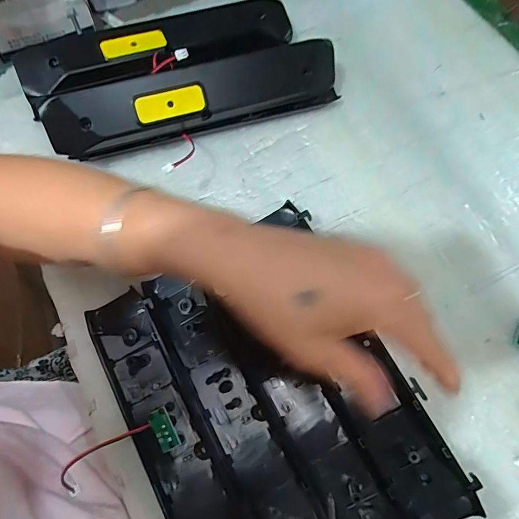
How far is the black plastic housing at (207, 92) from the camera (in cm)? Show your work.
Edge pixels: (46, 132), (335, 67)
Physical size ≈ 27.9 cm
Size in the image = sqrt((335 - 46)^2 + (132 - 67)^2) = 296 px
Focal length ≈ 390 px
Distance from the camera = focal length * physical size / size in the image = 390 * 27.9 / 296 = 36.8 cm
